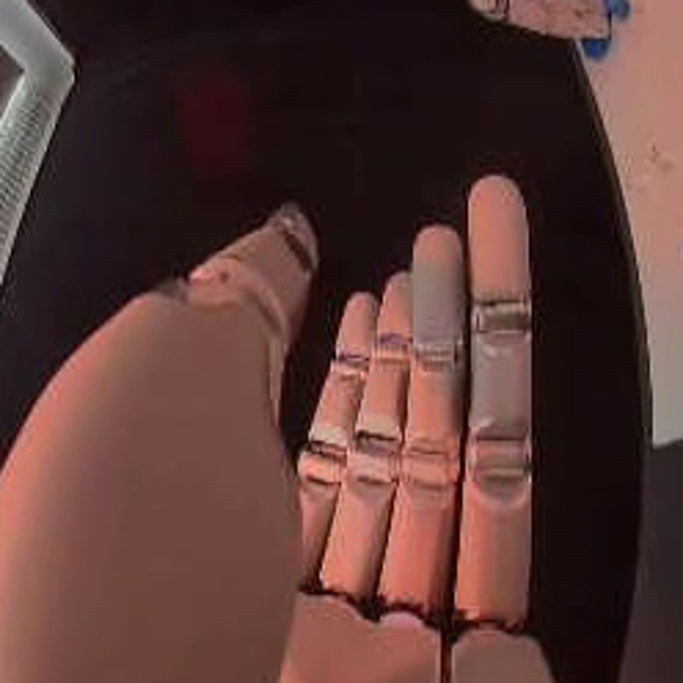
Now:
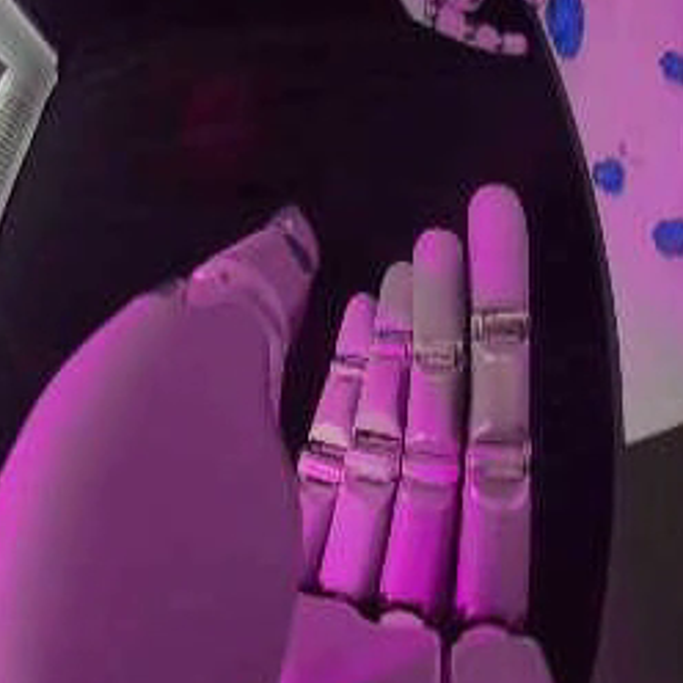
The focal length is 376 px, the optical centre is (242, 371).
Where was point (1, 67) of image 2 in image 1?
[18, 70]
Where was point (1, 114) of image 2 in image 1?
[19, 116]
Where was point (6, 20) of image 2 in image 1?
[22, 24]
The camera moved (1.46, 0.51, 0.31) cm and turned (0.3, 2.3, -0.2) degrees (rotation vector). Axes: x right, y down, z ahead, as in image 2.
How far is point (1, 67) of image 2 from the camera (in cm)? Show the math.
Match in image 1: (18, 70)
Lens distortion: too large to triangulate
Depth: about 93.6 cm
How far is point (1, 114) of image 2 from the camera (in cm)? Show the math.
Match in image 1: (19, 116)
Lens distortion: too large to triangulate
Depth: about 93.1 cm
